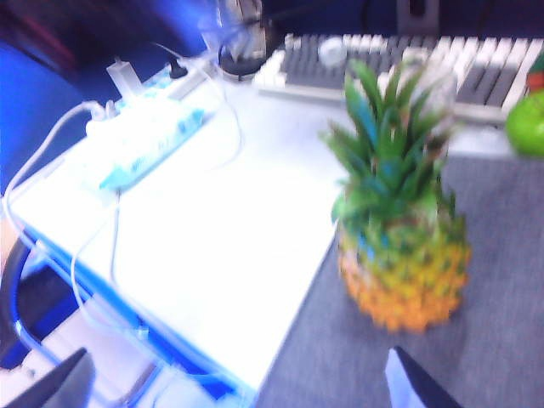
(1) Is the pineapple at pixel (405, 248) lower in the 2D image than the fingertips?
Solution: No.
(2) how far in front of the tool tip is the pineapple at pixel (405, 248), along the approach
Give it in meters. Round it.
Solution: 0.15 meters in the pointing direction.
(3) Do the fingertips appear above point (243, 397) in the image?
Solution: Yes.
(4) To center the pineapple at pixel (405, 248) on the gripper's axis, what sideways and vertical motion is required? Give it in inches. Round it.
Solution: Go 4 inches right and 3 inches down.
